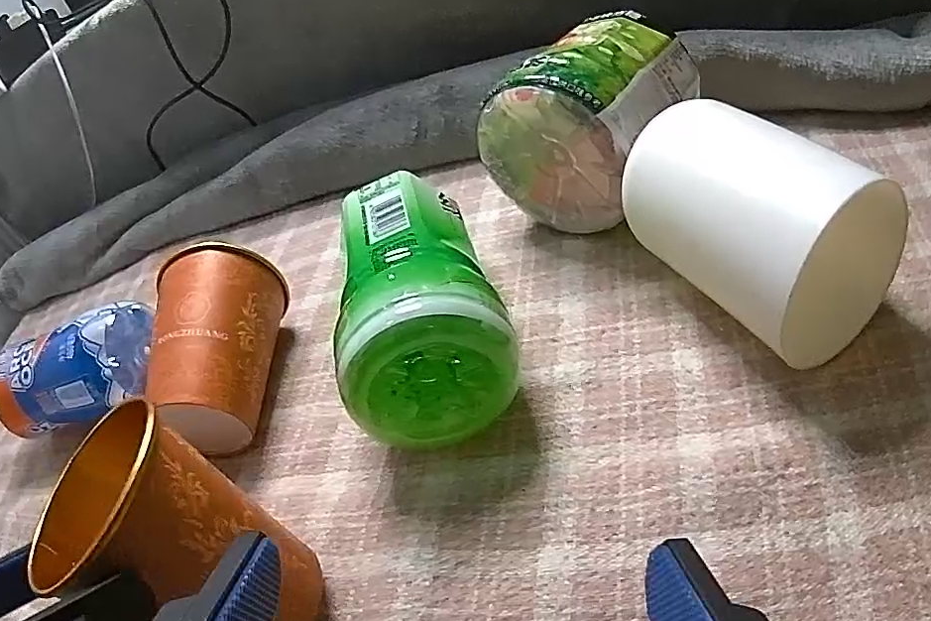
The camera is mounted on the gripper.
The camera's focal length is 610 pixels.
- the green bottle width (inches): 2
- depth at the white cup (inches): 6
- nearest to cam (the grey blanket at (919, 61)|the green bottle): green bottle
